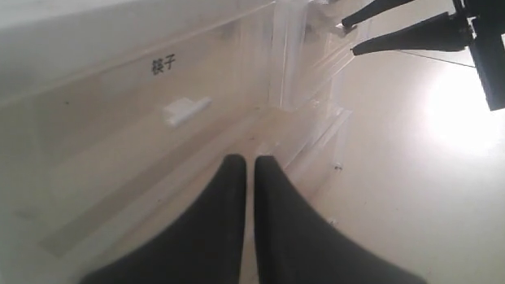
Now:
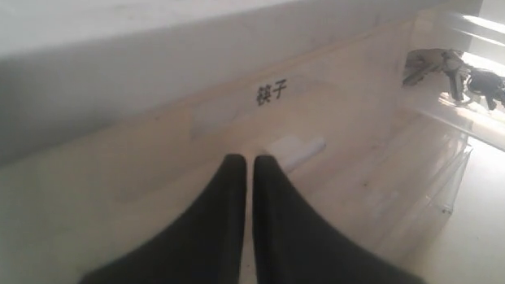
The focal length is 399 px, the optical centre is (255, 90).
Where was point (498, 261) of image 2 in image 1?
[410, 221]
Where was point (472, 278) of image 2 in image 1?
[385, 235]
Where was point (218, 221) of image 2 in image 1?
on the gripper
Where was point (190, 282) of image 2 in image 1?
on the gripper
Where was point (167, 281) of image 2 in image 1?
on the gripper
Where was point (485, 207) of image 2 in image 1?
[405, 177]
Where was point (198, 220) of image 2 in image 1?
on the gripper
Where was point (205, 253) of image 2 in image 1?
on the gripper
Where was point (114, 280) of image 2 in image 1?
on the gripper
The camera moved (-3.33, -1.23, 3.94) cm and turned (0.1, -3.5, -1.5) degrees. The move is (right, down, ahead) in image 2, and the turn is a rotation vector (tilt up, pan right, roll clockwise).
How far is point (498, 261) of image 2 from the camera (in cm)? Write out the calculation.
In image 1: (410, 221)
Lens distortion: small
Corrected for the turn = (410, 221) rotated by (-0.1, 3.5, 1.5) degrees = (435, 230)
Parallax in x = 435 - 498 = -63 px
Pixels from centre = 435 - 255 = 180 px
Depth = (focal length * move right - pixels from centre * move ahead) / parallax = (399 * (-3.33) - 180 * 3.94) / (-63) = (-1328.67 - 709.2) / (-63) = -2037.87 / (-63) = 32.3 cm
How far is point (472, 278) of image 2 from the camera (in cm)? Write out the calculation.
In image 1: (385, 235)
Lens distortion: small
Corrected for the turn = (385, 235) rotated by (-0.1, 3.5, 1.5) degrees = (409, 243)
Parallax in x = 409 - 472 = -63 px
Pixels from centre = 409 - 255 = 154 px
Depth = (focal length * move right - pixels from centre * move ahead) / parallax = (399 * (-3.33) - 154 * 3.94) / (-63) = (-1328.67 - 606.76) / (-63) = -1935.43 / (-63) = 30.7 cm
